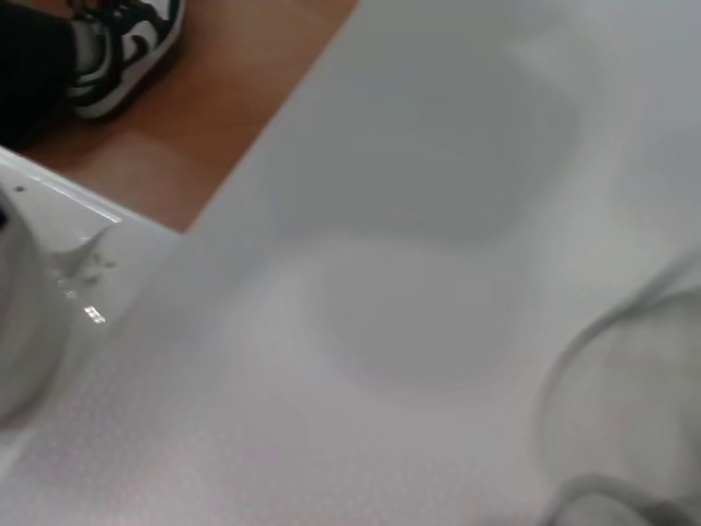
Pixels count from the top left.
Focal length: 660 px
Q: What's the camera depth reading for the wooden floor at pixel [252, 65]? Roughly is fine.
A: ~124 cm
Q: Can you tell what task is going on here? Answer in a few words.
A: No clear task visible
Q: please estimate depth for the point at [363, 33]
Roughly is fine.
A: ~26 cm
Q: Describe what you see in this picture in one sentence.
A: A blurry pale surface fills most of the view, with a curved grey shape at the right edge, a rounded greyish object at the left, and a person's black and white shoe on a reddish-brown floor at the top left.
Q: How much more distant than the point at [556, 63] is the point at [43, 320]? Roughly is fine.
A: ~36 cm
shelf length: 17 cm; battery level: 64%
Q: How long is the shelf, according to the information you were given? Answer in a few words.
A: 17 cm
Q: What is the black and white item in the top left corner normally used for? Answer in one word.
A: Walking
